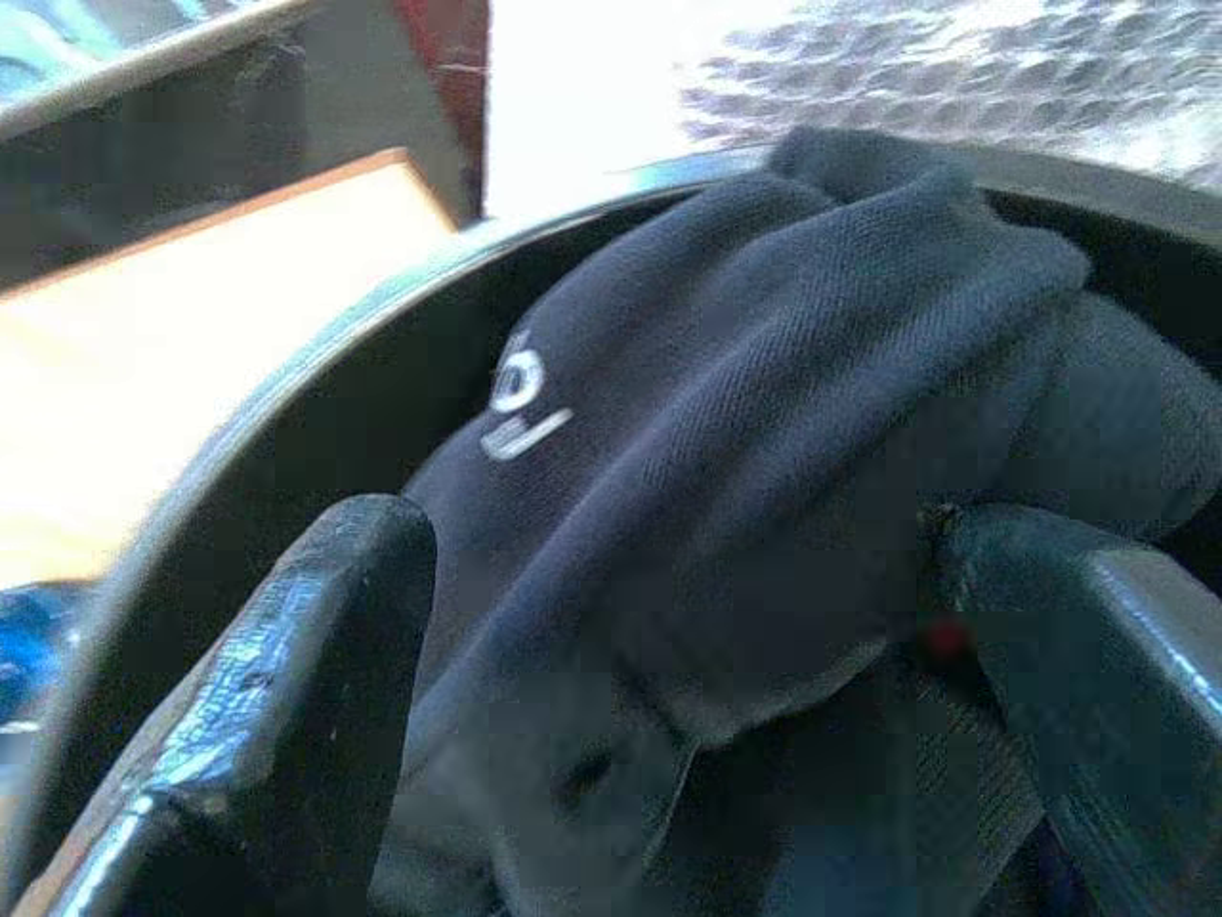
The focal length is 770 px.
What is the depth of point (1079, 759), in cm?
7.3
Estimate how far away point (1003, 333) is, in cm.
9.6
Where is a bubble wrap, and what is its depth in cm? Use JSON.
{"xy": [1114, 85], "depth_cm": 14.5}
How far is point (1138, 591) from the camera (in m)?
0.069
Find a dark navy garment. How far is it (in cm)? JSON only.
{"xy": [680, 507], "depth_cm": 10.0}
